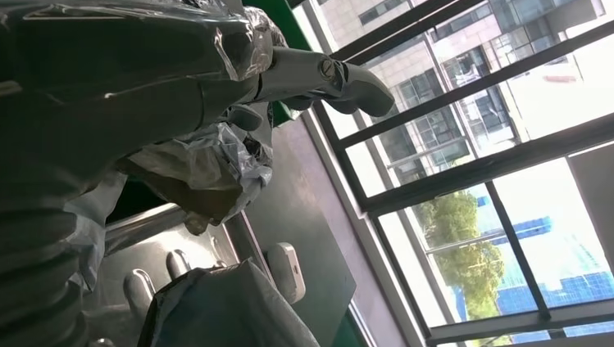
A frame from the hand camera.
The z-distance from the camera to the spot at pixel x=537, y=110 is 81.7 in.
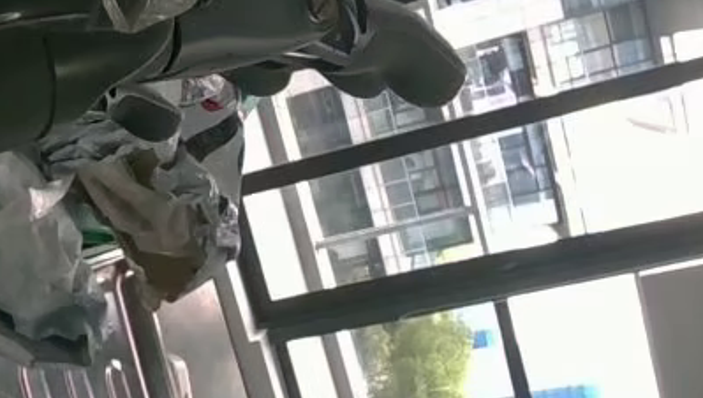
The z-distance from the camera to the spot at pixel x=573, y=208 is 101.4 in.
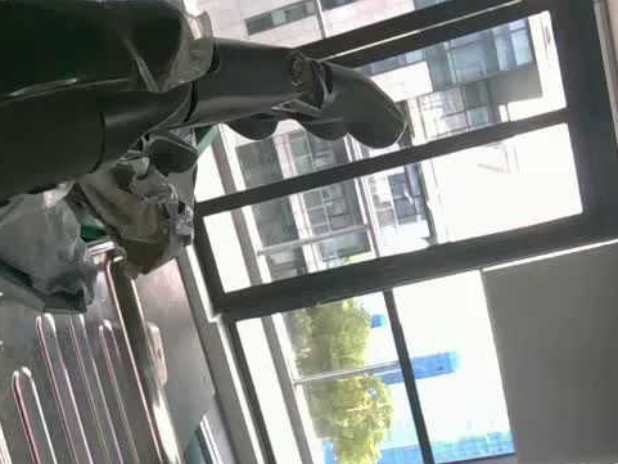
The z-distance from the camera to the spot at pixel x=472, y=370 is 109.0 in.
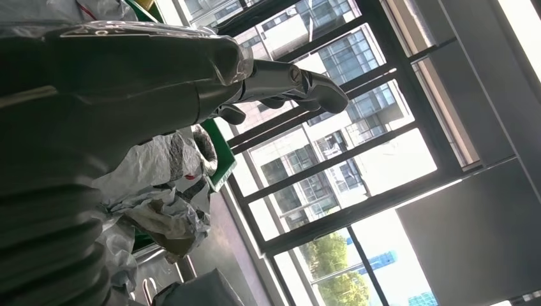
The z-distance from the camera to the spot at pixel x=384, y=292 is 99.5 in.
